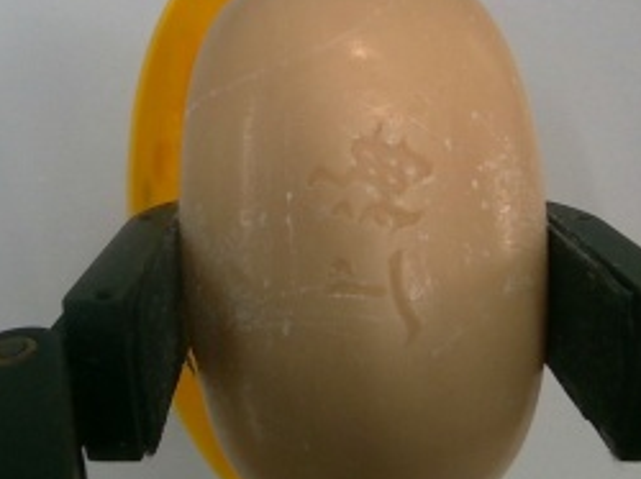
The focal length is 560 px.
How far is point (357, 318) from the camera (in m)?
0.066
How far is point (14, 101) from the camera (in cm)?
16.6
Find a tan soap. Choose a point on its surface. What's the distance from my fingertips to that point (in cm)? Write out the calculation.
Where the fingertips would meet: pixel (358, 244), depth ≈ 11.2 cm
Tan soap: pixel (362, 198), depth ≈ 6.6 cm
Ahead = object depth - fingertip depth = 6.6 - 11.2 = -4.6 cm
Right of the fingertips ≈ -0.3 cm
Down from the fingertips ≈ -0.8 cm
Distance = √(ahead² + right² + down²) = √((-4.6)² + (-0.3)² + (-0.8)²) = 4.7 cm
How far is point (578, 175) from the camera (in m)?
0.168
